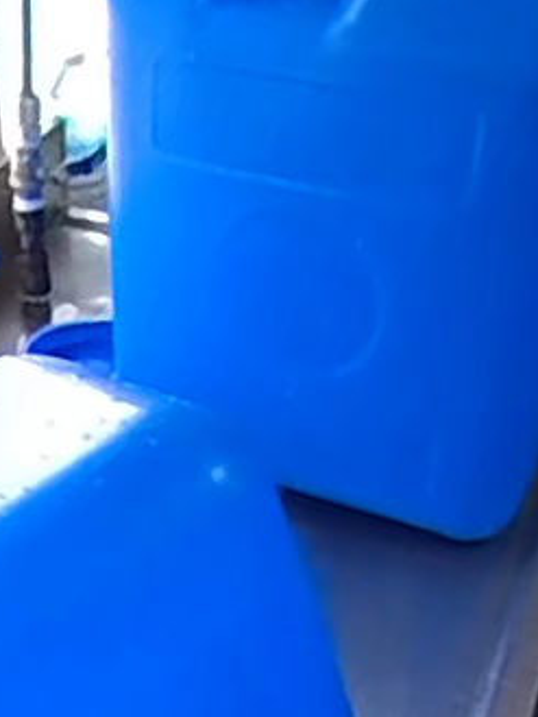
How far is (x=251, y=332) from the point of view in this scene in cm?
88.8

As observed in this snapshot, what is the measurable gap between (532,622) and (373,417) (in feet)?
0.60

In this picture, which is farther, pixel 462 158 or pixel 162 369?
pixel 162 369

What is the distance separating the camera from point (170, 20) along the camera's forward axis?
2.664 ft

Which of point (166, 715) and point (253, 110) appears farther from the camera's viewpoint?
point (253, 110)

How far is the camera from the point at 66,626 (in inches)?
15.73

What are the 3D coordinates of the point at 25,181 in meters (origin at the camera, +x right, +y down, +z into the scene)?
(-0.219, -0.157, 1.138)

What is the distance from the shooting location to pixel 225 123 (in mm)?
825

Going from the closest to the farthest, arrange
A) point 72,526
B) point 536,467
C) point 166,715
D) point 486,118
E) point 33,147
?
point 72,526 < point 166,715 < point 486,118 < point 536,467 < point 33,147

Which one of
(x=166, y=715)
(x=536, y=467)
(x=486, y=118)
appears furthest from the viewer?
(x=536, y=467)

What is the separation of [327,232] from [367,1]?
142 mm

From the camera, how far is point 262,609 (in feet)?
1.44

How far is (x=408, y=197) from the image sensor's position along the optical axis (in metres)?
0.82

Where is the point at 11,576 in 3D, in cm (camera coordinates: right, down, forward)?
(-7.9, 6.7, 38.2)

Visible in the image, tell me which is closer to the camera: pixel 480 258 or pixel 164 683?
pixel 164 683

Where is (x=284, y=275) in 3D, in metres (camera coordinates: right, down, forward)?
(0.010, -0.055, 0.860)

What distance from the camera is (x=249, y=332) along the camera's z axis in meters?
0.89

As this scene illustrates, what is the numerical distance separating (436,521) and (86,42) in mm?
632

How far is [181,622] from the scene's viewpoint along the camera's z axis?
42.4 centimetres

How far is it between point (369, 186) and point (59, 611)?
47.0 centimetres

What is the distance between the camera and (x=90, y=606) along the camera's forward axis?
40.4 centimetres

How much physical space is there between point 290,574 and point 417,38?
41.8 cm

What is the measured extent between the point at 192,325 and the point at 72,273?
555mm
